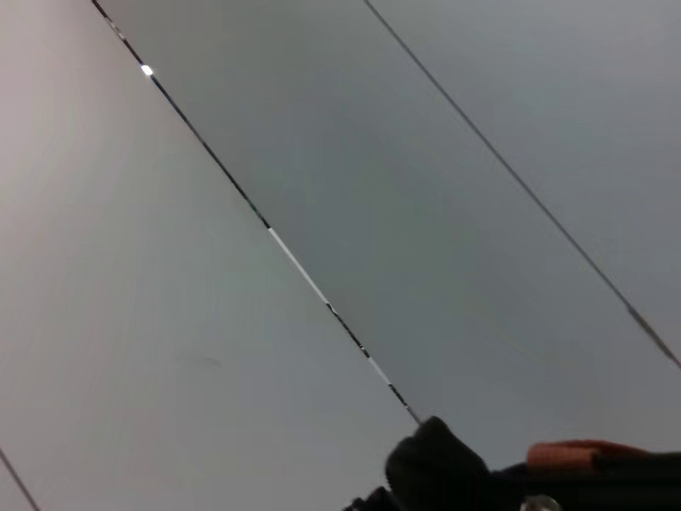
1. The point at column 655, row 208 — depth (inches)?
I'd say 16.6 in.
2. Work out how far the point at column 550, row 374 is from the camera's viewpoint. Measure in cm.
It's 58.2 cm away.
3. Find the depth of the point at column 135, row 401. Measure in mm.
Estimated at 748 mm.
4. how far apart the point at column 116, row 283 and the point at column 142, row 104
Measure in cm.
They're about 25.5 cm apart.
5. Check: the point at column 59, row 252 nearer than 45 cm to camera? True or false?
False
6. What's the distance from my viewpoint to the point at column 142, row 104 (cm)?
Looks like 87.7 cm.
